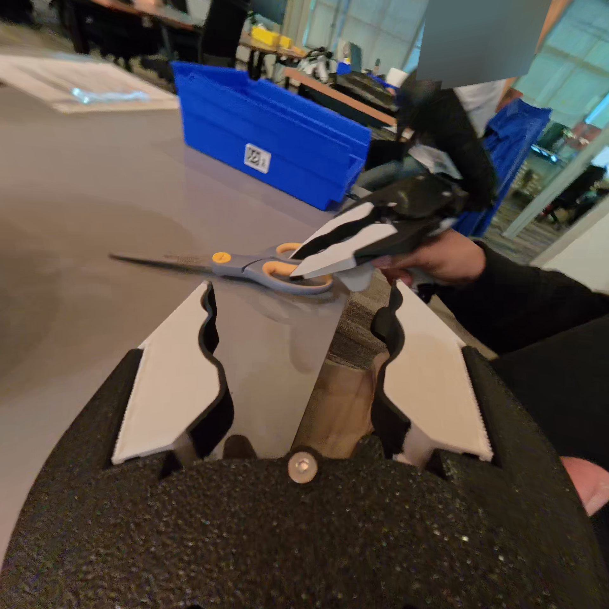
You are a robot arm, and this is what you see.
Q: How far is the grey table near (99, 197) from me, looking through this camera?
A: The grey table near (99, 197) sits about 27.4 cm away.
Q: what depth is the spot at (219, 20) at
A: About 159.6 cm.
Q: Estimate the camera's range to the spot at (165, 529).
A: It's about 4.4 cm away.
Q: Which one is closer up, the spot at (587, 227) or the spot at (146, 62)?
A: The closer one is the spot at (146, 62).
